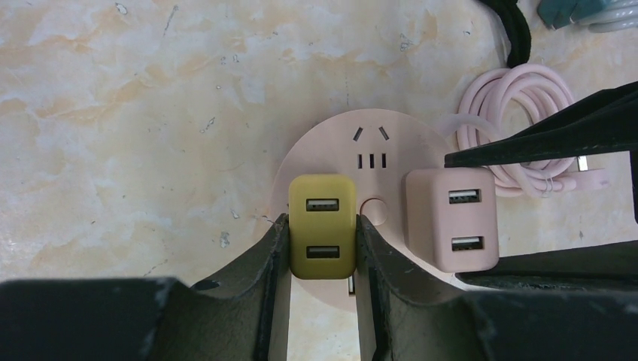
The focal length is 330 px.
What is the camera-relative position of the round pink socket, in cm, with the axes x right, y down, z forward?

[2.3, -1.7, 16.6]

